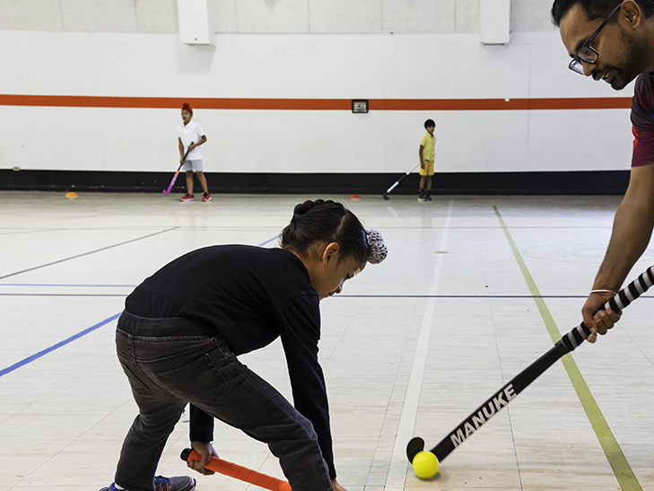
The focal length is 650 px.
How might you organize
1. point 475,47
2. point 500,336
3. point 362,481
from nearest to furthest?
point 362,481 → point 500,336 → point 475,47

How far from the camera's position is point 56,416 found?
3089mm

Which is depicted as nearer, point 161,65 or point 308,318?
point 308,318

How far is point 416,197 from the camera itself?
14485 mm

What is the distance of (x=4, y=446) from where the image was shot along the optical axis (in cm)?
280

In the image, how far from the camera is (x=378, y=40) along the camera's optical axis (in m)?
14.6

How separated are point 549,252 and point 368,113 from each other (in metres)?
8.46

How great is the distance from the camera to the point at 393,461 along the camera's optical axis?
247 centimetres

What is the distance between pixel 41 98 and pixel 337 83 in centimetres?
647

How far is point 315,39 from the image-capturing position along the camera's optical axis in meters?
14.8

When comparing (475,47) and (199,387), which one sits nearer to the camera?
(199,387)

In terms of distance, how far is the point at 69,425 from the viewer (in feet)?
9.75

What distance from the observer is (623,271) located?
7.15 ft

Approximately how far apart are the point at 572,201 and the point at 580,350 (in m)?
10.5

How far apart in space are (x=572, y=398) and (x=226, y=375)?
1.96m

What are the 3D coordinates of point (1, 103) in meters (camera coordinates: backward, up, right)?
(-15.86, 3.04, -6.96)

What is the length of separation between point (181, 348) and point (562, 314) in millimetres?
3411

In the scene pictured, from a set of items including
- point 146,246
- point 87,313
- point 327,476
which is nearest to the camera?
point 327,476

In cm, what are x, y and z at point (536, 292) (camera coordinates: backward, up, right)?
(-523, -39, 176)

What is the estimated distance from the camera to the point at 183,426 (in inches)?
116

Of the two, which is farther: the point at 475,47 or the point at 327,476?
the point at 475,47

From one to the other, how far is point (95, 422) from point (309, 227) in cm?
173

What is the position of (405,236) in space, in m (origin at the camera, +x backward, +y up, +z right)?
(-8.62, 0.11, 1.08)
